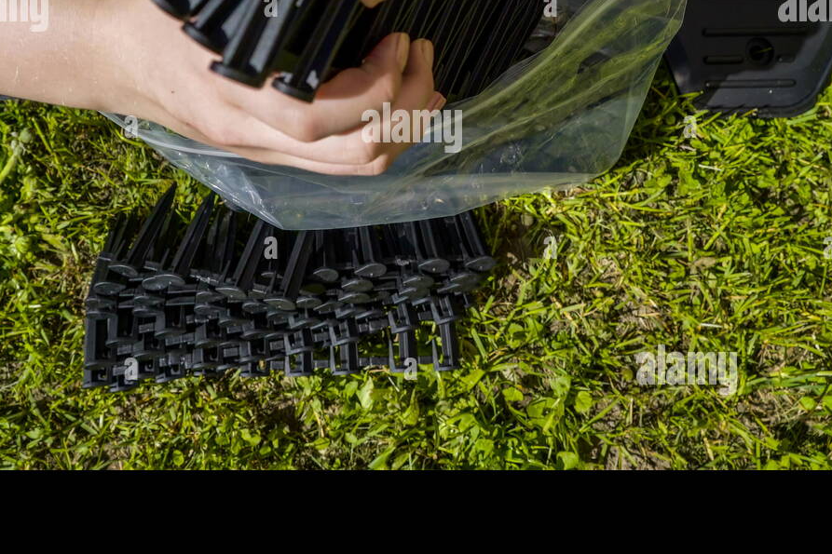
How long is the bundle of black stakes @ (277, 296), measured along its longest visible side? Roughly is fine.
approx. 0.21 m
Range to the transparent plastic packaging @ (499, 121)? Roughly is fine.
approx. 0.42 m
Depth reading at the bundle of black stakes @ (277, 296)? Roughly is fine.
approx. 0.44 m
